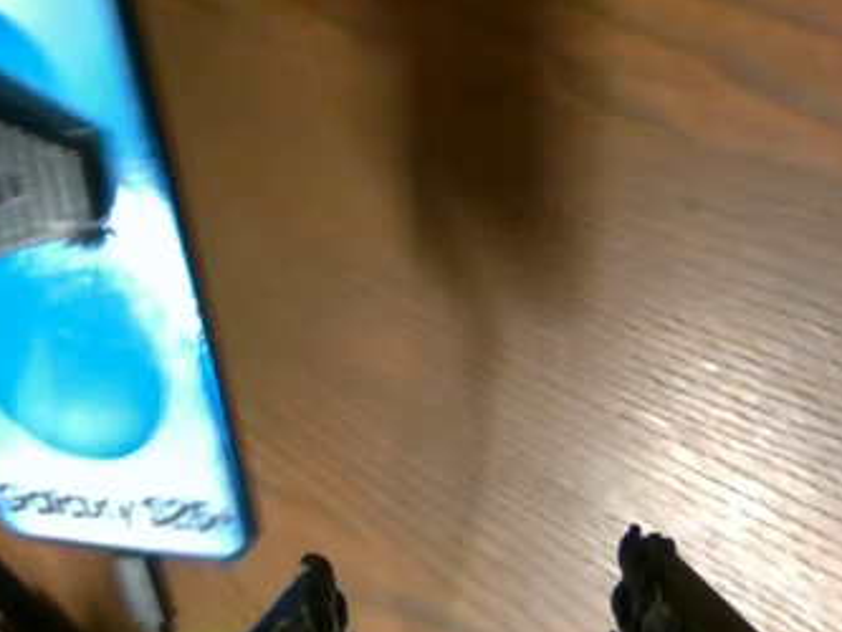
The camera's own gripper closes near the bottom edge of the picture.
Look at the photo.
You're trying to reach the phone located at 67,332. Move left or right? Left
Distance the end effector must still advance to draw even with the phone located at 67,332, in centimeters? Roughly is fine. 9cm
